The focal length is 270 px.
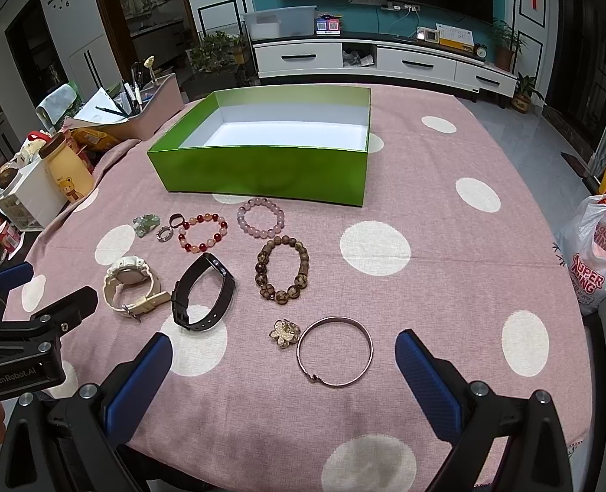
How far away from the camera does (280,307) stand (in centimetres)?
23.1

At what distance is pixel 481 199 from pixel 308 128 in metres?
0.291

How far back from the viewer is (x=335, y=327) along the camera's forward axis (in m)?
0.216

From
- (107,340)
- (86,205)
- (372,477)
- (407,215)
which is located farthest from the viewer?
(86,205)

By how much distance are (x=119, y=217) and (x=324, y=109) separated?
0.368m

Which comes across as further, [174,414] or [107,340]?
[107,340]

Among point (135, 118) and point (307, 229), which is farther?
point (135, 118)

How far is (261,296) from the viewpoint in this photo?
23.9 centimetres

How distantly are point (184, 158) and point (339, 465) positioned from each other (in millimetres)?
351

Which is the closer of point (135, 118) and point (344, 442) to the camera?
point (344, 442)

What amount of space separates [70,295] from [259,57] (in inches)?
77.02

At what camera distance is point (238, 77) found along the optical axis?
1.571 m

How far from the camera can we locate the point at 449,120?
0.437 meters

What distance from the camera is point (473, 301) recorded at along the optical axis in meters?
0.216

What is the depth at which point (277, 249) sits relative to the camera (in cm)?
27.1

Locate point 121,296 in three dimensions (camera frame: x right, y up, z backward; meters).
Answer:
(-0.204, -0.056, -0.246)

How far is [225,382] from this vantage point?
7.51 inches

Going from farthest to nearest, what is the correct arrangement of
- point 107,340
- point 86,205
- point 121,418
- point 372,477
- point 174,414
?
1. point 86,205
2. point 107,340
3. point 174,414
4. point 372,477
5. point 121,418

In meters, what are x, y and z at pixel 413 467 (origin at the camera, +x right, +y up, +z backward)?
(0.088, -0.165, -0.136)

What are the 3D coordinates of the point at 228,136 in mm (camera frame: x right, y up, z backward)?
(-128, 193, -427)

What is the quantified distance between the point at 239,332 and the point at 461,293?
8.28 inches

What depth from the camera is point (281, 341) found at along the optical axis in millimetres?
202

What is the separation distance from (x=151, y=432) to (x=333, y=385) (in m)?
0.164
